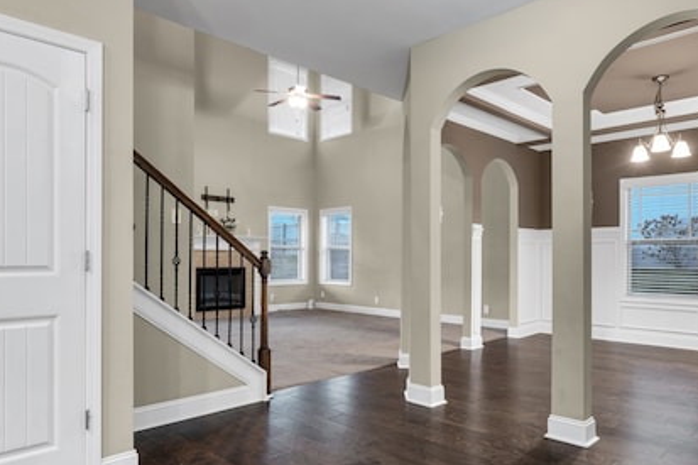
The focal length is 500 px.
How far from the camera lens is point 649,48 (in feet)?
12.9

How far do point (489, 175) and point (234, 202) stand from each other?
4700mm

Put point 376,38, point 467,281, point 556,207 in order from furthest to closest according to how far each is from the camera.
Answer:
1. point 467,281
2. point 376,38
3. point 556,207

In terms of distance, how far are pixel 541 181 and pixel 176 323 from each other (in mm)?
6009

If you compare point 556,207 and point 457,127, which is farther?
point 457,127

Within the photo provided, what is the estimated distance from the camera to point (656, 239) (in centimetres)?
619

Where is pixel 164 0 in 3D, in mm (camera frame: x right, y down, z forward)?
(-1193, -1508, 3469)

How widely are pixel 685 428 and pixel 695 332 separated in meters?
3.24

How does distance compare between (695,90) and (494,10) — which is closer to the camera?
(494,10)

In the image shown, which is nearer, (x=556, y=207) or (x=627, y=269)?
(x=556, y=207)

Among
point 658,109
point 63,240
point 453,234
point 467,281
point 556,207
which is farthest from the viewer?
point 453,234

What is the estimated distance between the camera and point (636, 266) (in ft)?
20.9

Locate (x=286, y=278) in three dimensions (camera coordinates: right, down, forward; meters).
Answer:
(-1.25, 0.96, 10.34)

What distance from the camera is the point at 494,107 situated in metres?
5.58

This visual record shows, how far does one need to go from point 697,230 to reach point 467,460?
16.3 ft

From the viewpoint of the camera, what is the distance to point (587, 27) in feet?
9.79

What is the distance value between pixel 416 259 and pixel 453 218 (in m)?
4.42

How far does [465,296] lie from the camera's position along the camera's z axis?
6063 millimetres

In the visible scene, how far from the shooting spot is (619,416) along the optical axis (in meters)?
3.39

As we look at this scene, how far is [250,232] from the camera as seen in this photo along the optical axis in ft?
32.0

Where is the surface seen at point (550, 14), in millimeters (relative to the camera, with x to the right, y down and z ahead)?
(1285, -1377, 3164)

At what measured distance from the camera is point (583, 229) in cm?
296

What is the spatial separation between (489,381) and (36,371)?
3.52 metres
